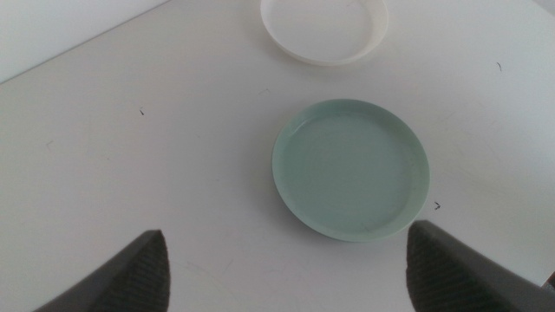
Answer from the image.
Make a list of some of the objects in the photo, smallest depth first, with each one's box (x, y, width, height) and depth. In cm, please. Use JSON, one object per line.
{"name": "green plate", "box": [272, 100, 157, 142], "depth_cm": 48.7}
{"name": "white bowl", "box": [261, 0, 127, 66], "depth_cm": 61.8}

